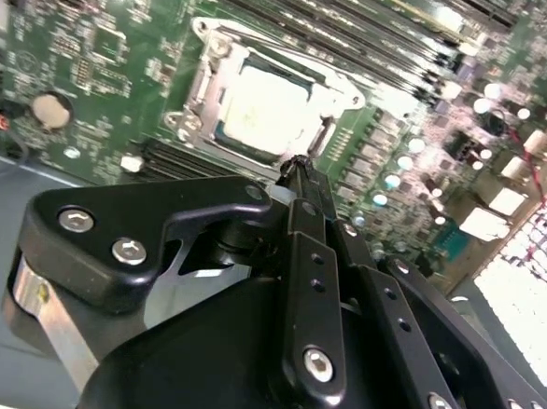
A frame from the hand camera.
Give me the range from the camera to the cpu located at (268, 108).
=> 21.1 cm.
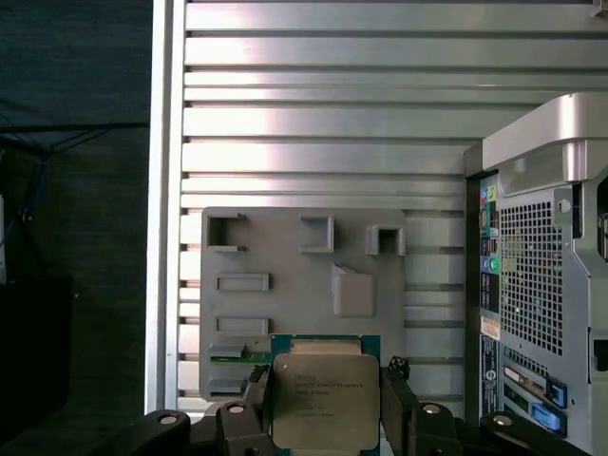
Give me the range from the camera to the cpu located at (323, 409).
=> 15.1 cm.
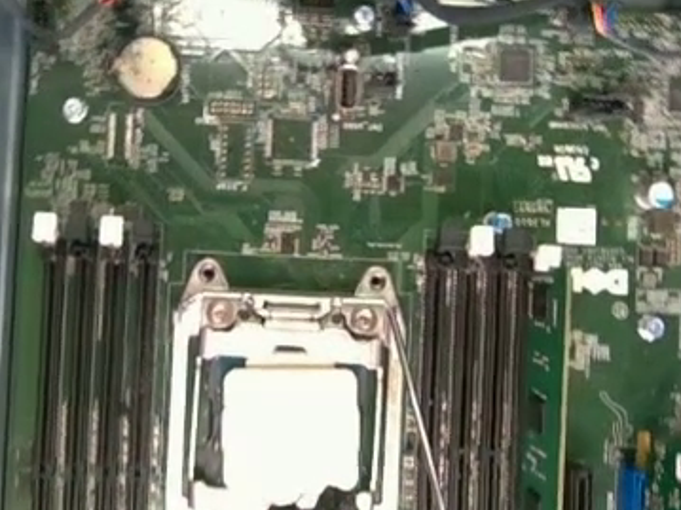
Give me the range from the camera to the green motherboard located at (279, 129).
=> 25.0 cm.
